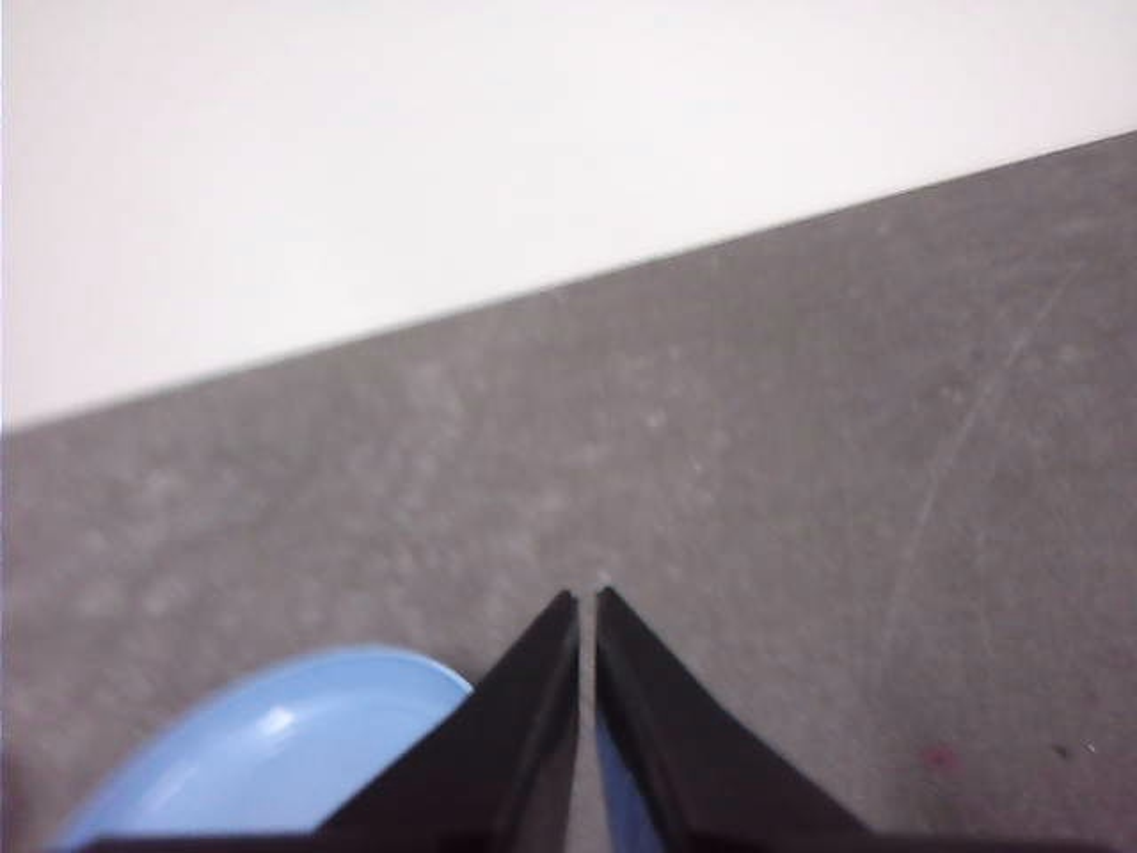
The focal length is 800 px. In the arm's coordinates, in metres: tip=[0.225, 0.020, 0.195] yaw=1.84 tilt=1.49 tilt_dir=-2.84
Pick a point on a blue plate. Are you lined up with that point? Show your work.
Blue plate: at (270, 754)
Spot straight below the gripper: below the picture
Gap right in the picture ~ -0.200 m
Gap up in the picture ~ 0.152 m
Picture right, in the arm's axes = (cos(yaw), sin(yaw)) = (cos(1.84), sin(1.84)) = (-0.266, 0.964)
Picture up, in the arm's axes = (-sin(yaw), cos(yaw)) = (-0.964, -0.266)
Move = gap right * picture right + gap up * picture up = -0.200 * (-0.266, 0.964) + 0.152 * (-0.964, -0.266) = (-0.093, -0.233) m
New position = tip + move = (0.225, 0.020) + (-0.093, -0.233) = (0.132, -0.213) m
Length of the move = sqrt((-0.093)**2 + (-0.233)**2) = 0.251 m
Lined up (within 0.02 m)? 0.251 >= 0.02, so no
